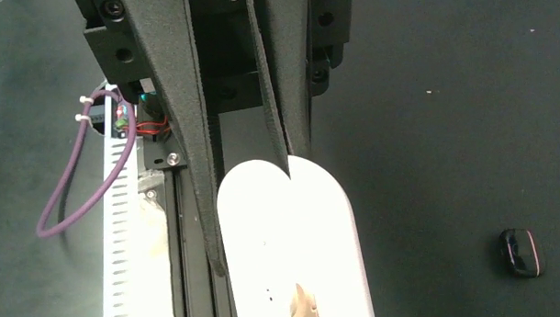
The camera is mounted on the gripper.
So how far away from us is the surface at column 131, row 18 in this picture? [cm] 12.1 centimetres from the camera.
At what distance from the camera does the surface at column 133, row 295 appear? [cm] That's 41.7 centimetres.
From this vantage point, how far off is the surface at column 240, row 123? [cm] It's 51.5 centimetres away.
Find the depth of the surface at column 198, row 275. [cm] 42.7 centimetres, roughly.
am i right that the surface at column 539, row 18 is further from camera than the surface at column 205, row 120 yep
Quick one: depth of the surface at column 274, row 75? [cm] Around 12.2 centimetres.
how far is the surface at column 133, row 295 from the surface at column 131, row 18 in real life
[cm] Around 36.4 centimetres.
